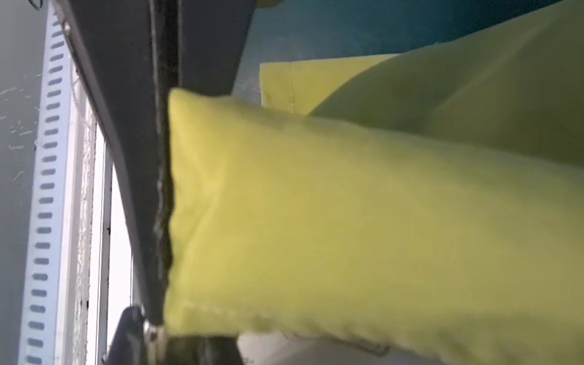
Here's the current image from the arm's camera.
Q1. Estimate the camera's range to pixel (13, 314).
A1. 35 cm.

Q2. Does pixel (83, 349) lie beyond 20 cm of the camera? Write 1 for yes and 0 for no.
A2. 1

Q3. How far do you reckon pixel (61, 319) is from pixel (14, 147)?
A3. 15 cm.

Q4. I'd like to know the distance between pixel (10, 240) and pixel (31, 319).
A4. 7 cm.

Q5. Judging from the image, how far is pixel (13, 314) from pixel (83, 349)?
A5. 8 cm.

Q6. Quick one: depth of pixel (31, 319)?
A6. 34 cm.

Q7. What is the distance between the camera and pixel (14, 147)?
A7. 37 cm.

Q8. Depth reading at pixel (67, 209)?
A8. 34 cm.

